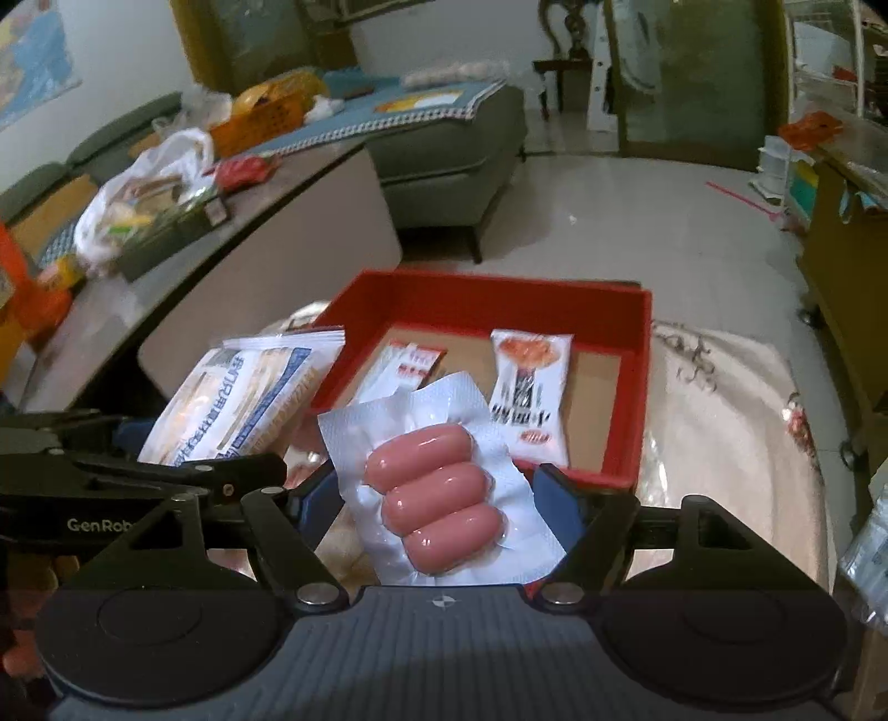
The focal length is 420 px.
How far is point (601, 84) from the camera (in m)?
1.607
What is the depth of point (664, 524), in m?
0.079
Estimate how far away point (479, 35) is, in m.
2.163
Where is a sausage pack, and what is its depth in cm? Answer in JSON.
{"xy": [439, 502], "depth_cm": 12.5}
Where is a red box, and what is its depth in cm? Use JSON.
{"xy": [605, 316], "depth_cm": 33.6}
